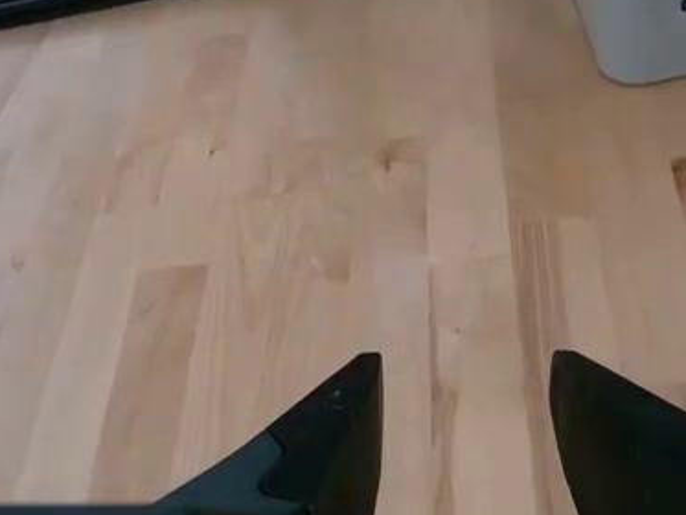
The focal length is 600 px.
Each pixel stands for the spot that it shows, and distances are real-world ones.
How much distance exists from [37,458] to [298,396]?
0.512 feet

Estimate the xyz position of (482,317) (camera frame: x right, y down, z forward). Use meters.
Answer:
(0.074, 0.032, 0.310)

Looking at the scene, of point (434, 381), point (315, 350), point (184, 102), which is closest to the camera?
point (434, 381)

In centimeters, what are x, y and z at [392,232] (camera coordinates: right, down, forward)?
(3.0, -1.5, 35.5)

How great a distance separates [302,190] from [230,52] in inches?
6.45

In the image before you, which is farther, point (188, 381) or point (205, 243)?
point (205, 243)

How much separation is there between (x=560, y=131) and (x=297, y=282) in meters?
0.184

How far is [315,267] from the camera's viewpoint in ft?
1.178

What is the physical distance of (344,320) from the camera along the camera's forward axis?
335 millimetres

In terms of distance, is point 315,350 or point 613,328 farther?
point 315,350

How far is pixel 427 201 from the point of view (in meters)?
0.359

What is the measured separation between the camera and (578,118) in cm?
35.7

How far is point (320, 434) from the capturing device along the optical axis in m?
0.074

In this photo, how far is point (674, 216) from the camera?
0.999 ft

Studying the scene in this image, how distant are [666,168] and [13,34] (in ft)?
1.899

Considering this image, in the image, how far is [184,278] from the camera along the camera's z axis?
0.385 m

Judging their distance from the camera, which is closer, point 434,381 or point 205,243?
point 434,381

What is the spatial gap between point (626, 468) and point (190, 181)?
0.391m

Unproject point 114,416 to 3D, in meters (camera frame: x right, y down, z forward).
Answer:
(-0.128, 0.090, 0.349)

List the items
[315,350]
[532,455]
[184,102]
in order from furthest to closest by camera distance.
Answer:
[184,102], [315,350], [532,455]

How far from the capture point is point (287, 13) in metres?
0.493

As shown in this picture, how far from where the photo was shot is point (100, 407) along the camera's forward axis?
0.355m

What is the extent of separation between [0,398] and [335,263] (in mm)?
219
